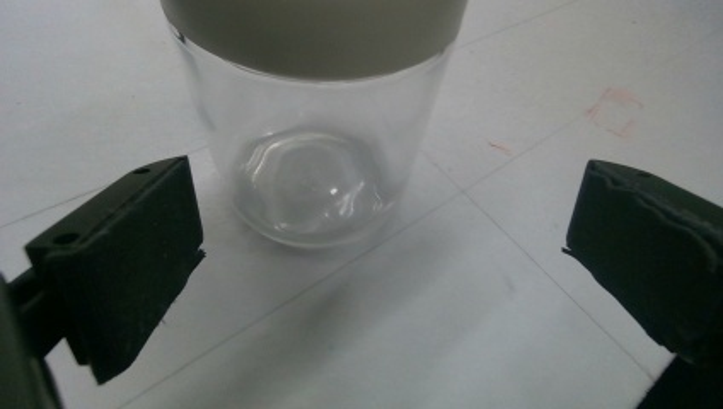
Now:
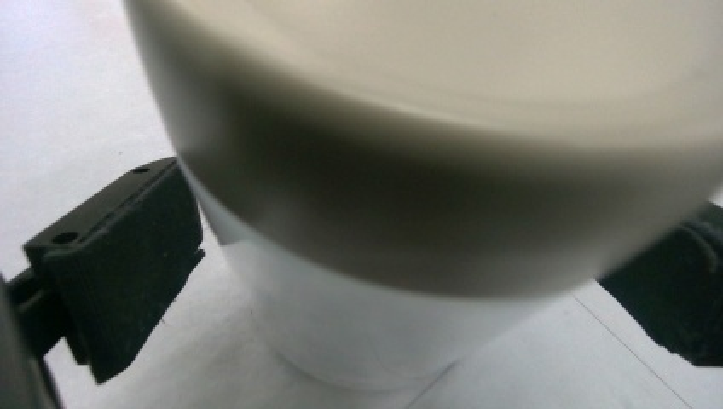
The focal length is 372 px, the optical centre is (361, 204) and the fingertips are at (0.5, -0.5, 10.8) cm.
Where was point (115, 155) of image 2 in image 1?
[127, 99]
